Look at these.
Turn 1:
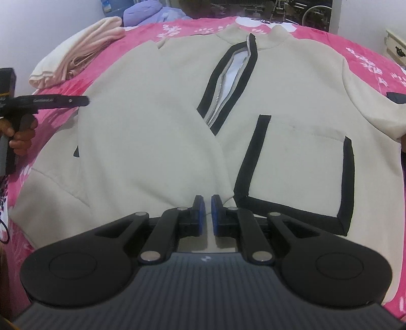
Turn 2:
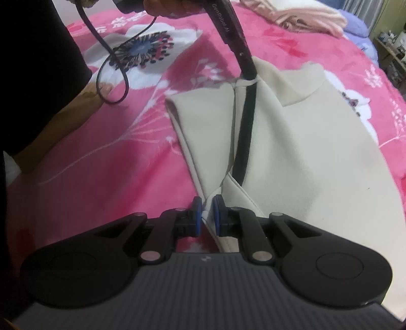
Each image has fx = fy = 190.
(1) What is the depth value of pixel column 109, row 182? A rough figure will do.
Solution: 187 mm
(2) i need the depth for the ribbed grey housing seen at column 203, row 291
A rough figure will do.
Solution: 43 mm
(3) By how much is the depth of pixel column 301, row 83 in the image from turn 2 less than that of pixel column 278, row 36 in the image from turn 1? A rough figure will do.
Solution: 91 mm
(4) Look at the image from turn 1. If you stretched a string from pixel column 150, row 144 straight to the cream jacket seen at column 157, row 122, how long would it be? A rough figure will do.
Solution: 27 mm
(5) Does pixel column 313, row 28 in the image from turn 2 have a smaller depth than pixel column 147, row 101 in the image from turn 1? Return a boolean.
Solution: false
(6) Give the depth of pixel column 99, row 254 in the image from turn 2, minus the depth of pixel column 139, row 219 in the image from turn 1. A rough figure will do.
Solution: -28 mm
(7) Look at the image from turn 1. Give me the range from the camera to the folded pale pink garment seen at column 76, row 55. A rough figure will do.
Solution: 393 mm
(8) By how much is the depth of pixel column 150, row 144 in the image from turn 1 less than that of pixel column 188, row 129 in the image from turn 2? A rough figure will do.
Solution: 29 mm
